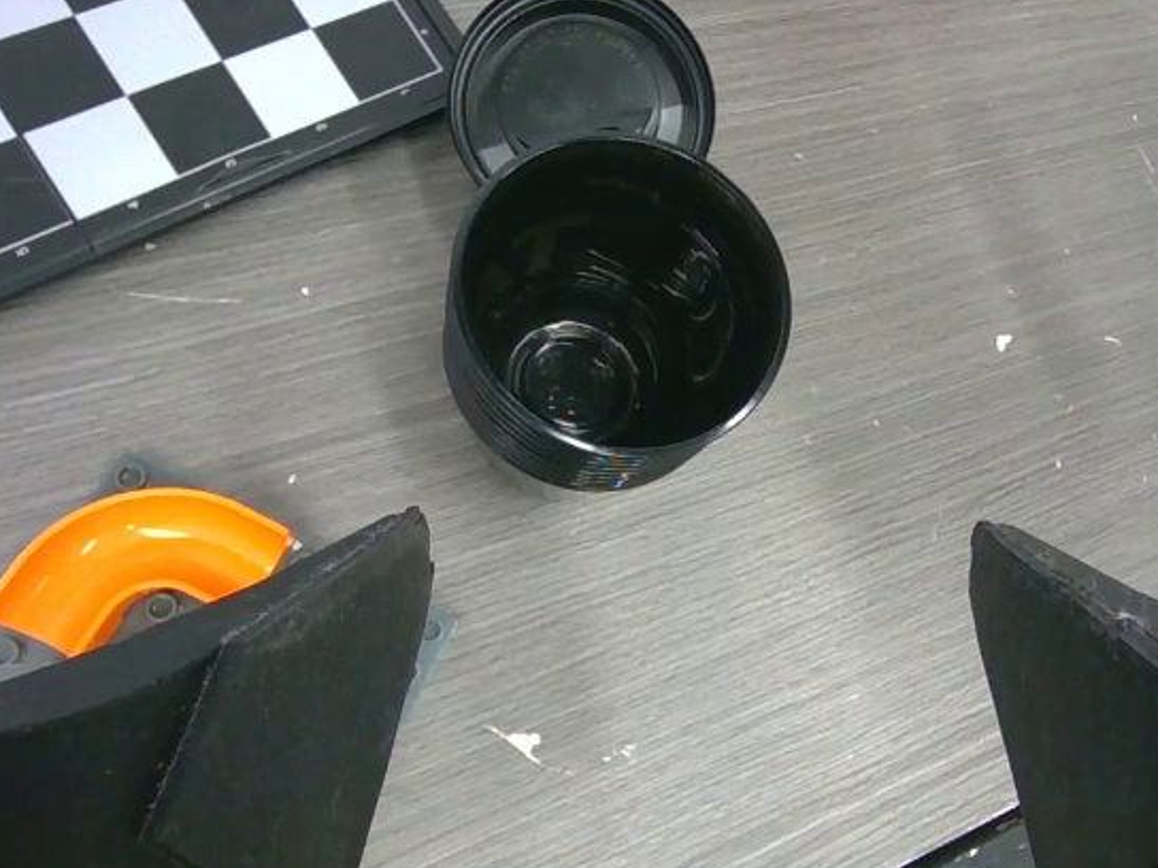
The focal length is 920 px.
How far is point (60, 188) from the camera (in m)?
0.31
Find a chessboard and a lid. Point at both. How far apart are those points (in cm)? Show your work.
Chessboard: pixel (90, 67), depth ~ 32.5 cm
Lid: pixel (577, 62), depth ~ 33.1 cm
Difference across the image ~ 17.4 cm
Depth difference = 33.1 - 32.5 = 0.6 cm
Distance = sqrt(difference across the image**2 + depth difference**2) = sqrt(17.4**2 + 0.6**2) = 17.4 cm
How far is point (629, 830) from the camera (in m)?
0.34
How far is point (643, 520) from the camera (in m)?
0.37
